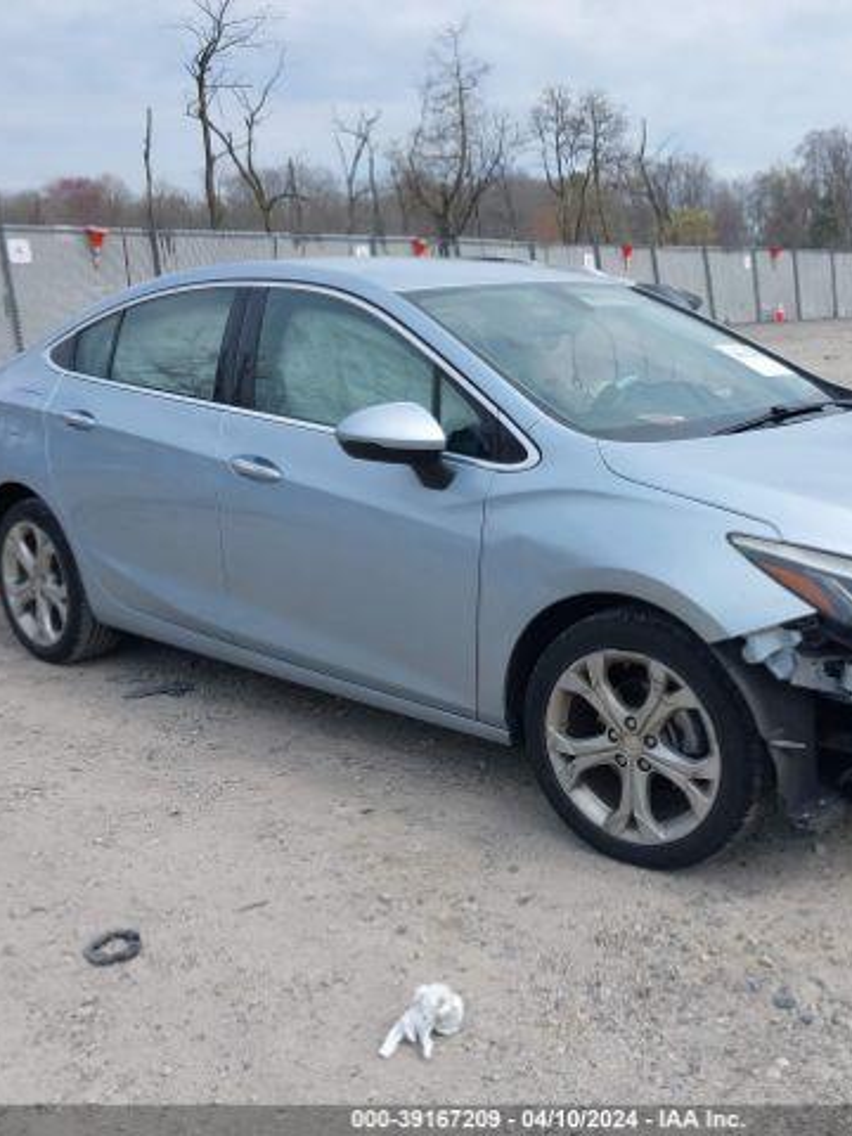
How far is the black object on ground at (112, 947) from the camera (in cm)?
330.3
